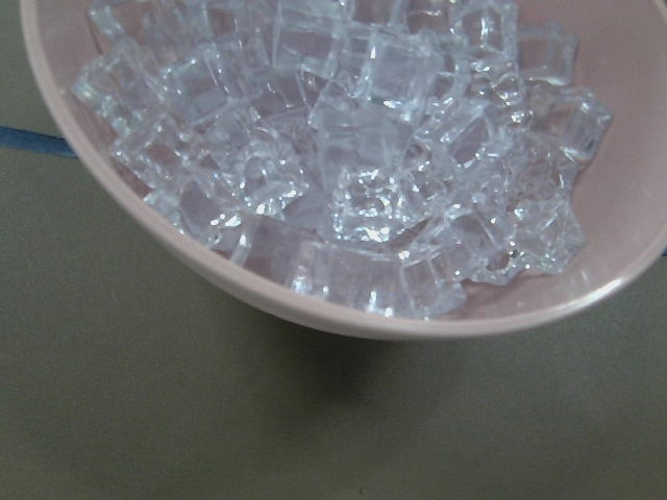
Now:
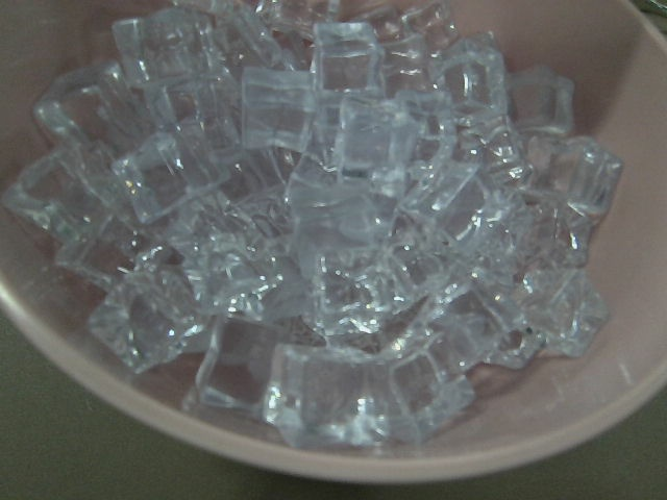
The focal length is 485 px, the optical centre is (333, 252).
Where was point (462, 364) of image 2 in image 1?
[457, 273]
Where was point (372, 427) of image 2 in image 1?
[381, 310]
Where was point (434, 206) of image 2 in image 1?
[443, 138]
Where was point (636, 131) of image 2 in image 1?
[628, 88]
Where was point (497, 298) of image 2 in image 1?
[493, 221]
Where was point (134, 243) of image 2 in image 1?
[178, 143]
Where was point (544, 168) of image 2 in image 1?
[542, 115]
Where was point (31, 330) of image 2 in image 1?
[119, 191]
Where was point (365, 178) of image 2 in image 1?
[386, 105]
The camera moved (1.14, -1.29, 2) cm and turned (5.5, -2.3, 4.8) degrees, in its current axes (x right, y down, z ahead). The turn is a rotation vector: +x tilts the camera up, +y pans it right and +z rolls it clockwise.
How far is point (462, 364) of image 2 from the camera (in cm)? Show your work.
In image 1: (457, 273)
Lens distortion: small
Without the rotation = (457, 273) rotated by (-5.5, 2.3, -4.8) degrees = (482, 309)
Shift in y = 309 - 364 = -55 px
Pixels from centre = 309 - 252 = 57 px
Depth = (focal length * move down - pixels from centre * move ahead) / shift = (485 * (-1.29) - 57 * 2) / (-55) = (-625.65 - 114) / (-55) = -739.65 / (-55) = 13.4 cm
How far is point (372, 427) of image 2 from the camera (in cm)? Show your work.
In image 1: (381, 310)
Lens distortion: small
Without the rotation = (381, 310) rotated by (-5.5, 2.3, -4.8) degrees = (408, 353)
Shift in y = 353 - 427 = -74 px
Pixels from centre = 353 - 252 = 101 px
Depth = (focal length * move down - pixels from centre * move ahead) / shift = (485 * (-1.29) - 101 * 2) / (-74) = (-625.65 - 202) / (-74) = -827.65 / (-74) = 11.2 cm
